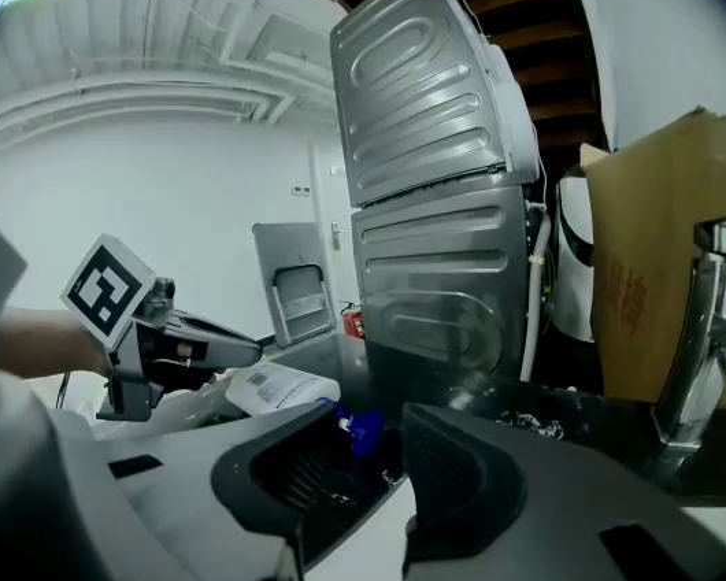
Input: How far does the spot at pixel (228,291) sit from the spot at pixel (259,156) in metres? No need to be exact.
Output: 1.3 metres
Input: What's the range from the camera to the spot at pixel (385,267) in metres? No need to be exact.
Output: The depth is 0.6 metres.
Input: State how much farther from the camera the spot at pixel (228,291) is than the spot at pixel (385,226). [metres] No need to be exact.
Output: Around 1.0 metres, I think.
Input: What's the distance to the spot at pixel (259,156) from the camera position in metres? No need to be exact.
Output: About 1.7 metres.
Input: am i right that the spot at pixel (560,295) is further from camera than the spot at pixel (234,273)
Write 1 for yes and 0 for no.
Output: 0
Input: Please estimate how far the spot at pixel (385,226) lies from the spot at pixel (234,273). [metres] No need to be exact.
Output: I'd say 1.6 metres.
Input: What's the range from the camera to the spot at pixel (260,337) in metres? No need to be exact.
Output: That's 1.8 metres.
